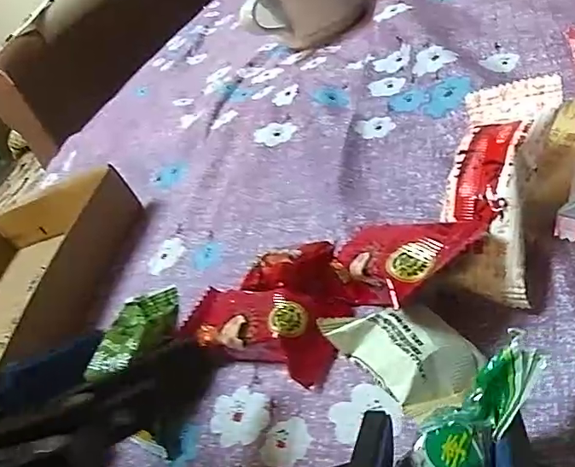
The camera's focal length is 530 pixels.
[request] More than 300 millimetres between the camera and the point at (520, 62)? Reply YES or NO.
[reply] NO
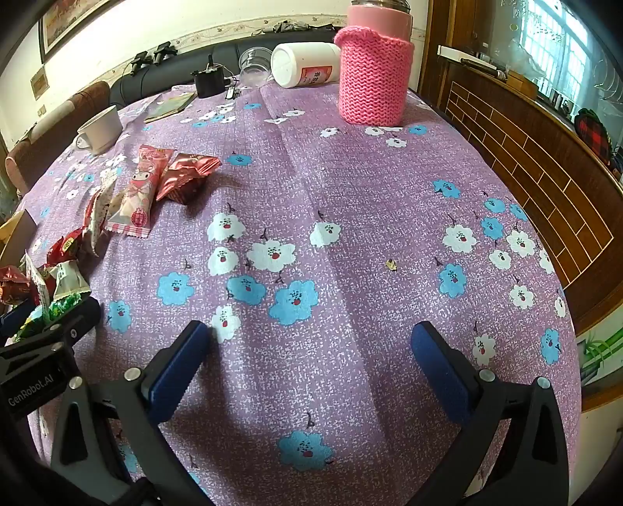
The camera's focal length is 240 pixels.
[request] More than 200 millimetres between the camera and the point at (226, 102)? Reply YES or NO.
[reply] YES
